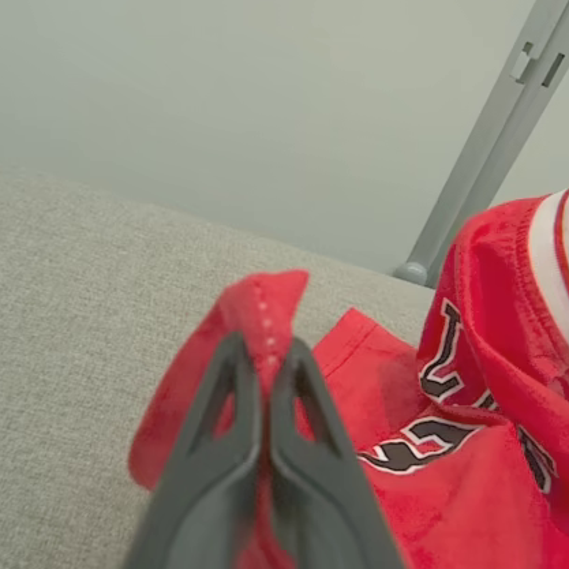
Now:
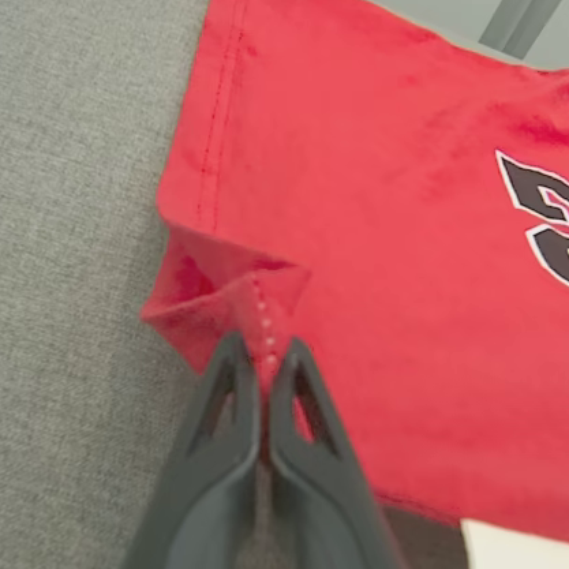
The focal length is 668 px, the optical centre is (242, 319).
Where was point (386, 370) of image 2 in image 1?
out of view
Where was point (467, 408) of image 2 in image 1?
out of view
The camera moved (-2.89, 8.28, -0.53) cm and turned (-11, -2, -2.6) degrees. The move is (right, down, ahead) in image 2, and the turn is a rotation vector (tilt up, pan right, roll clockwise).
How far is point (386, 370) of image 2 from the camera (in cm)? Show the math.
Same point in image 1: out of view, so can't triangulate
Estimated depth ≈ 18.1 cm
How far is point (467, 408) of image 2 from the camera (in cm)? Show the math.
Same point in image 1: out of view, so can't triangulate
Estimated depth ≈ 18.1 cm
